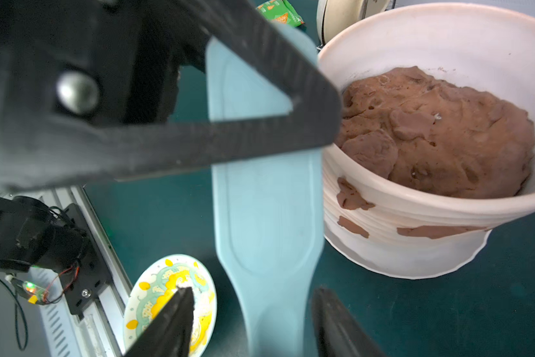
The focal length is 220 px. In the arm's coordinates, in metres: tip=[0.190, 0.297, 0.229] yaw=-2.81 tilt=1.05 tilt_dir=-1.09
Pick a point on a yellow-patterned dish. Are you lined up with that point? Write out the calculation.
Yellow-patterned dish: pixel (176, 271)
Where the gripper would land if lowered vertically: (288, 319)
Gap right in the picture ≈ -0.145 m
Gap up in the picture ≈ 0.051 m
Picture right, in the arm's axes = (cos(yaw), sin(yaw)) = (cos(-2.81), sin(-2.81)) = (-0.946, -0.326)
Picture up, in the arm's axes = (-sin(yaw), cos(yaw)) = (0.326, -0.946)
Move = gap right × picture right + gap up × picture up = -0.145 × (-0.946, -0.326) + 0.051 × (0.326, -0.946) = (0.154, -0.001) m
Target = tip + move = (0.190, 0.297) + (0.154, -0.001) = (0.344, 0.296) m
Distance to move = √(0.154² + (-0.001)²) = 0.154 m
Lined up (within 0.02 m)? 0.154 ≥ 0.02, so no
